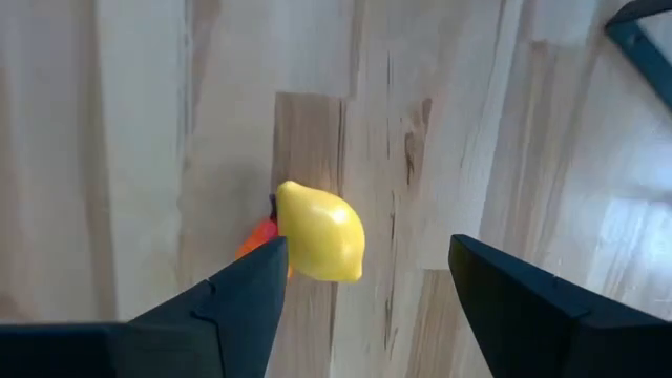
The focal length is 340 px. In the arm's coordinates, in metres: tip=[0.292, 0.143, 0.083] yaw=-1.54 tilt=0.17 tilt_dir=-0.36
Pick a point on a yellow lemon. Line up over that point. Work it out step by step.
Yellow lemon: at (319, 233)
Going straight down, the gripper lands at: (351, 189)
Error right in the picture ≈ -0.018 m
Error up in the picture ≈ -0.014 m
Picture right, in the arm's axes = (cos(yaw), sin(yaw)) = (cos(-1.54), sin(-1.54)) = (0.031, -1.000)
Picture up, in the arm's axes = (-sin(yaw), cos(yaw)) = (1.000, 0.031)
Move = error right · picture right + error up · picture up = -0.018 · (0.031, -1.000) + (-0.014) · (1.000, 0.031) = (-0.015, 0.018) m
Goal = tip + move = (0.292, 0.143) + (-0.015, 0.018) = (0.277, 0.161) m
Length of the move = √((-0.015)² + 0.018²) = 0.023 m
Lined up already (within 0.02 m)? 0.023 ≥ 0.02, so no
